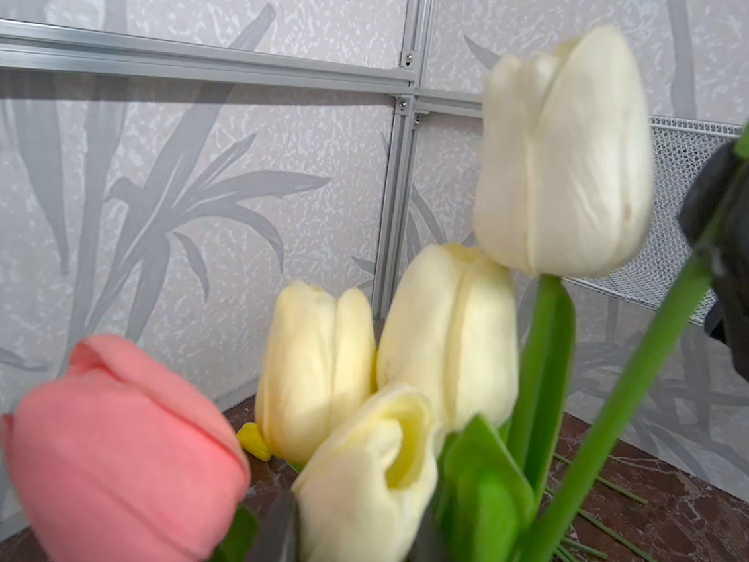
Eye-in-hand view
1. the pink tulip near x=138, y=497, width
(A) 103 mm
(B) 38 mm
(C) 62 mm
(B) 38 mm
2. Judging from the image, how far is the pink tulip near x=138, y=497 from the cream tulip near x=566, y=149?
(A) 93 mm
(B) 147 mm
(A) 93 mm
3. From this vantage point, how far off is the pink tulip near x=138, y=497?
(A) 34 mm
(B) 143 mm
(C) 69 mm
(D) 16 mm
(C) 69 mm
